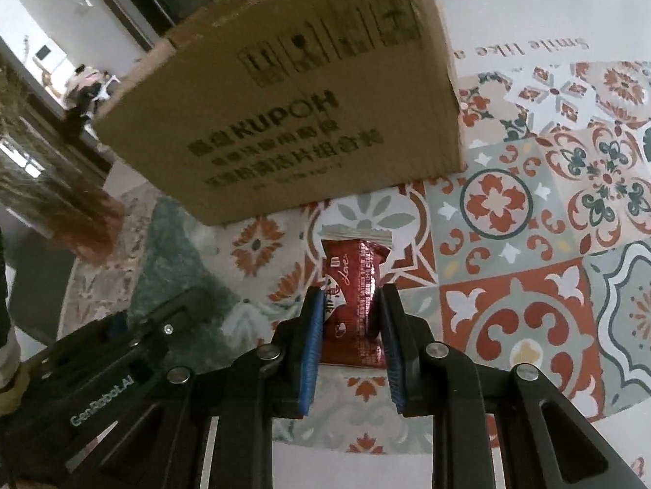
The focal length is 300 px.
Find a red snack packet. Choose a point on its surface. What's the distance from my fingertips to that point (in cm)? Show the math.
Where the fingertips would meet: at (352, 298), depth ≈ 12.9 cm
Red snack packet: at (352, 284), depth ≈ 11.6 cm
Ahead = object depth - fingertip depth = 11.6 - 12.9 = -1.3 cm
Right of the fingertips ≈ 0.0 cm
Down from the fingertips ≈ -0.9 cm
Straight-line distance = √(ahead² + right² + down²) = √((-1.3)² + 0.0² + (-0.9)²) = 1.6 cm
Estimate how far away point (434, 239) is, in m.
0.187
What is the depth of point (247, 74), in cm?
13.1
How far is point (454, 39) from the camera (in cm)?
29.1
